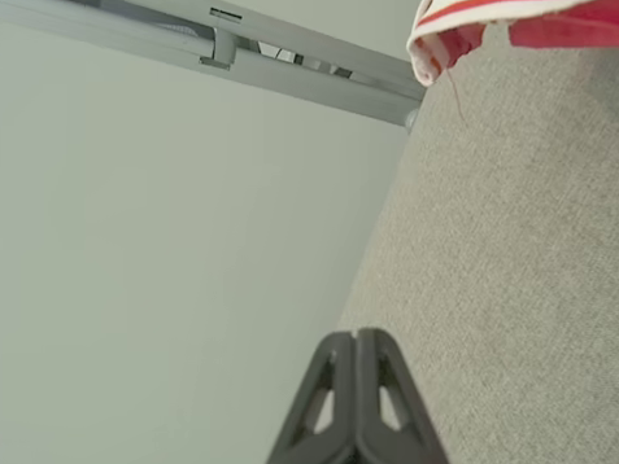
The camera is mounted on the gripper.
Query: Estimate the camera's range to pixel (370, 462). A rough figure will do.
Result: approx. 8 centimetres
Query: Estimate the camera's range to pixel (559, 463). A rough figure will do.
Result: approx. 22 centimetres
Query: Estimate the camera's range to pixel (562, 442). A rough figure will do.
Result: approx. 22 centimetres
Query: Estimate the camera's range to pixel (155, 68). A rough figure will do.
Result: approx. 77 centimetres
Query: Estimate the camera's range to pixel (243, 325). A rough figure will do.
Result: approx. 96 centimetres
